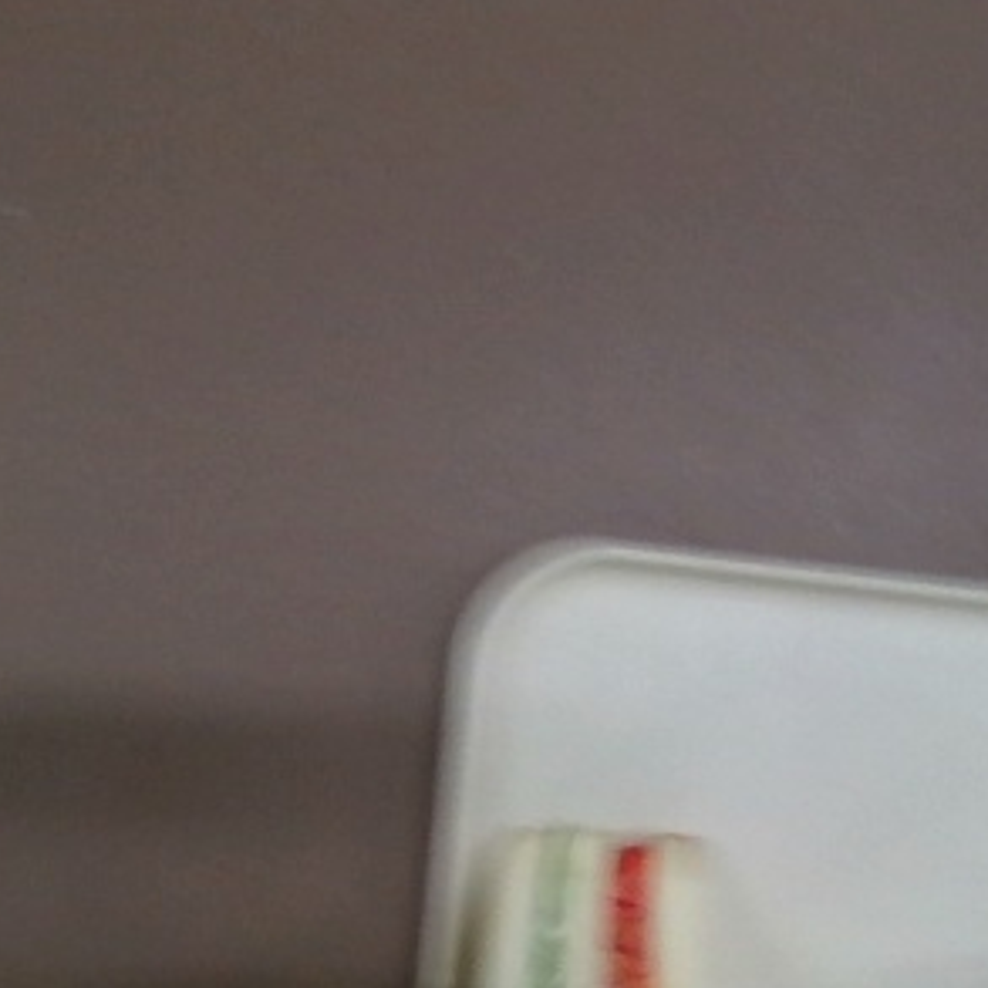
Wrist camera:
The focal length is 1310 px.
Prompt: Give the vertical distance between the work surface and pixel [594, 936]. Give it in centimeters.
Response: 1.7 cm

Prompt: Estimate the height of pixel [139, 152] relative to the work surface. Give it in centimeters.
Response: 0.0 cm

